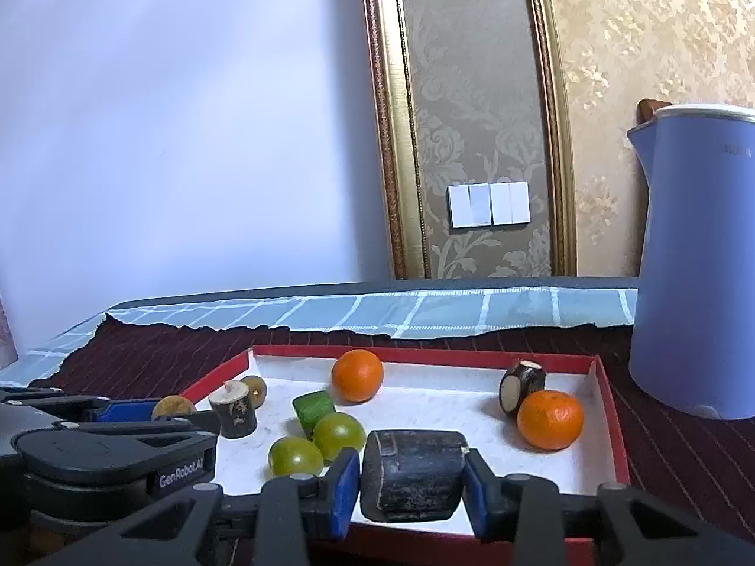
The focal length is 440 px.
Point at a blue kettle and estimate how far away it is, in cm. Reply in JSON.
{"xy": [720, 320], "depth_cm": 26.0}
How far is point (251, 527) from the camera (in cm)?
8.6
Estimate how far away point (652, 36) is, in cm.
79.5
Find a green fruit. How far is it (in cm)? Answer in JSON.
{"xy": [290, 453], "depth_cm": 25.4}
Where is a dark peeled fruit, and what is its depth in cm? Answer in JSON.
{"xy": [527, 378], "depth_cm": 29.6}
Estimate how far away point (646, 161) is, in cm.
29.6
